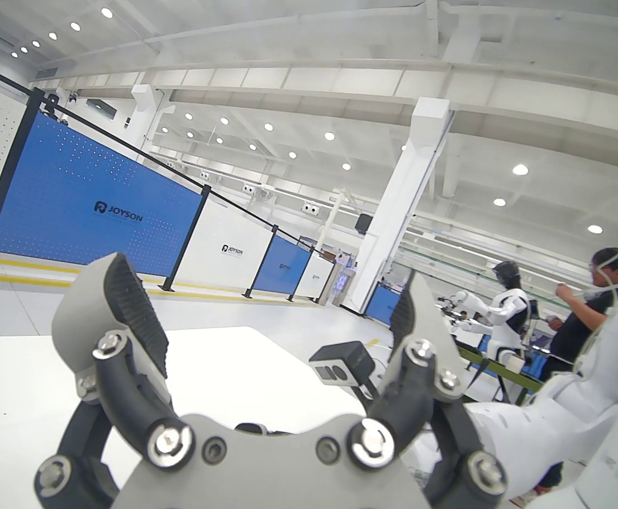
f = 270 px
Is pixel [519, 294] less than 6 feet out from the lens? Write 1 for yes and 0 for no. 0
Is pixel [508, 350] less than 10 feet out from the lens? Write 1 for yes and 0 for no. 1
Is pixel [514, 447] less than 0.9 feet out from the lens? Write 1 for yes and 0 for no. 0
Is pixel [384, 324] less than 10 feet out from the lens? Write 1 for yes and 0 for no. 0
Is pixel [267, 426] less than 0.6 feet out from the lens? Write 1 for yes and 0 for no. 0
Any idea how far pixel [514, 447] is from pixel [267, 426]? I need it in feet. around 1.3 feet
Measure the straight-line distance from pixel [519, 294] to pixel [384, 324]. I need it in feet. around 15.1 feet
